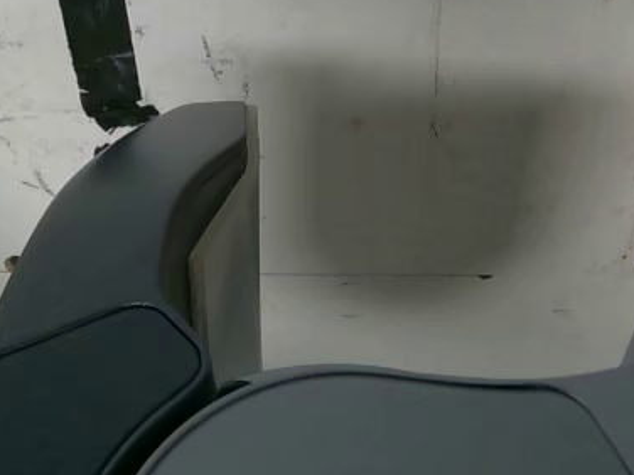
Prompt: Is the distance from the camera to point (552, 327) smaller than the distance from the camera to point (105, 95)?
Response: no

Prompt: Work out how far point (584, 51) is from the camera's viewpoint. Use inches. Round it.
Response: Point (584, 51) sits about 8 inches away.

Prompt: How far back from the lens is point (274, 266) (inches)? Round it.
Response: Around 10 inches.

Prompt: How far is point (432, 344) from me, looking through this camera (inches)? Round it.
Response: Close to 11 inches.

Prompt: Given 20 inches, is point (309, 118) nearer the camera than that?
Response: yes

Prompt: Quick one: depth of point (120, 351) (inches)? Round it.
Response: The camera is 3 inches from point (120, 351).

Prompt: What's the straight distance from point (584, 51) over to point (120, 351) (inches)? Round it.
Response: Somewhere around 7 inches.

